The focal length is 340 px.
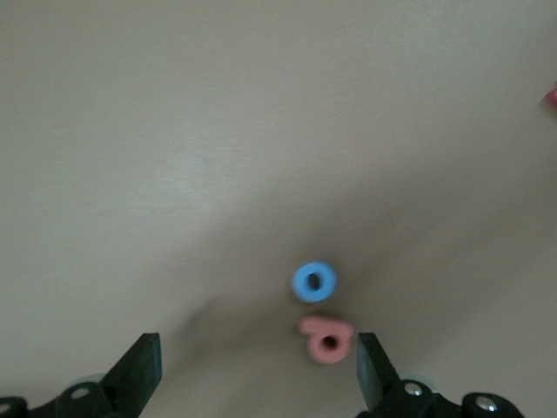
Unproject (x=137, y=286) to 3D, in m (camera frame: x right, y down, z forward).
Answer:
(-0.088, 0.045, 0.205)

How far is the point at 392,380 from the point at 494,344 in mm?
159

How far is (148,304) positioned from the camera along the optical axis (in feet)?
0.675

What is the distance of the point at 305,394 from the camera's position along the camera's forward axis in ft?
0.705

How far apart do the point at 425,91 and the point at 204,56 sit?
0.143 m

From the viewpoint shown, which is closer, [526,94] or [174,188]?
[174,188]

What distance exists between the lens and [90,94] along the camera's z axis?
0.201 m

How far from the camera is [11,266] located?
0.653 ft

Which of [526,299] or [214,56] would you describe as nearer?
[214,56]

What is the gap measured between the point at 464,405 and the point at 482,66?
0.214 meters

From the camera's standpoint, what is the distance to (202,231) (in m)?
0.208

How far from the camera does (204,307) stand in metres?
0.209

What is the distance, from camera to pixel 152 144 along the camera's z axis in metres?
0.205

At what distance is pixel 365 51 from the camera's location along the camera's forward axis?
0.708ft

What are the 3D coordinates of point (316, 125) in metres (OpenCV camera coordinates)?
(0.022, -0.055, 0.213)

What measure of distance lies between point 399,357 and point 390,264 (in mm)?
62

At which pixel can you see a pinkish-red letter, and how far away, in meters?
(326,338), 0.216 meters
